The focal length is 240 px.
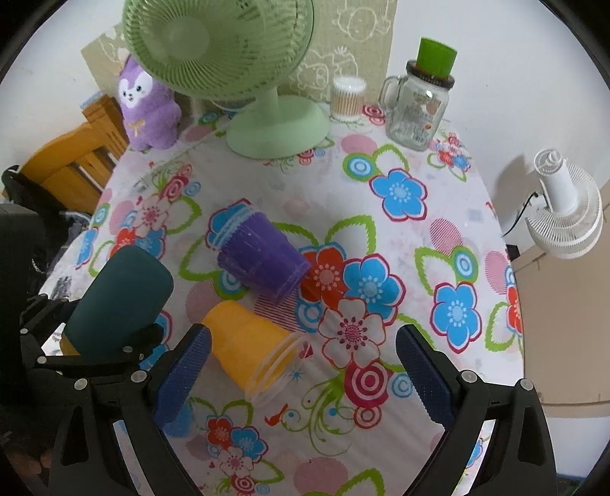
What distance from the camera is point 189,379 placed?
8.5cm

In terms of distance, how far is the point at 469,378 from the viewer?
63 millimetres

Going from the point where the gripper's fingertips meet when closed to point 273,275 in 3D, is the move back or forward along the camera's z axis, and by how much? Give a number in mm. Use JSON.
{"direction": "forward", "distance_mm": 72}

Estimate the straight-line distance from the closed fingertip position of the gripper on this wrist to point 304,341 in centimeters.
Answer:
10.8

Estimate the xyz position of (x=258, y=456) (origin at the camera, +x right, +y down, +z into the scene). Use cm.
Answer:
(-4.7, 20.6, 18.1)

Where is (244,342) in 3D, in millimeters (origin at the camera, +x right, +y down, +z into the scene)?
(-45, 62, 169)

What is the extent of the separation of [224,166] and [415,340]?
1.108 ft

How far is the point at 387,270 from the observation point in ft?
0.829

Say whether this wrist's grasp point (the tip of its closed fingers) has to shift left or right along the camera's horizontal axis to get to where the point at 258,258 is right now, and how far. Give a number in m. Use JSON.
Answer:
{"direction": "left", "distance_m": 0.040}

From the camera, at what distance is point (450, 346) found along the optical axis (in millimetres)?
215

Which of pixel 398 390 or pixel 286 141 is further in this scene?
pixel 286 141

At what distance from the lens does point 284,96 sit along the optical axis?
0.355 metres

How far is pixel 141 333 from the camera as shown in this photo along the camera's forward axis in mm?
131

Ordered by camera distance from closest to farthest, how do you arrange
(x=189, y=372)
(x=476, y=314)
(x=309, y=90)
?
(x=189, y=372) < (x=476, y=314) < (x=309, y=90)

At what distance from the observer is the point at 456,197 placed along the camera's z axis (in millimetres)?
290

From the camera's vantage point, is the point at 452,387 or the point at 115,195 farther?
the point at 115,195

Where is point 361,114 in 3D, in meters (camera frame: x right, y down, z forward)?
(0.109, -0.272, 0.366)

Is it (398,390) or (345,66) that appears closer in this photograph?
(398,390)

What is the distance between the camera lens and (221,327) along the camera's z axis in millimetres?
182

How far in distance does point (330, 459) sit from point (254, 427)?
0.287 ft

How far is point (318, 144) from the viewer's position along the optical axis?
13.05 inches

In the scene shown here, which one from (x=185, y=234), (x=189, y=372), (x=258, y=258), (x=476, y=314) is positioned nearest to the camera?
(x=189, y=372)

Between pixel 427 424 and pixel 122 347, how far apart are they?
290 mm

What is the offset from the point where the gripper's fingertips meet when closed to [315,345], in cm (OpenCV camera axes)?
(1.1, 4.8, 9.7)

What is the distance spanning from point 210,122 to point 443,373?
0.496m

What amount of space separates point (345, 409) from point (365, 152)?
0.341 m

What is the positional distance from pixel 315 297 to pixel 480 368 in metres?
0.224
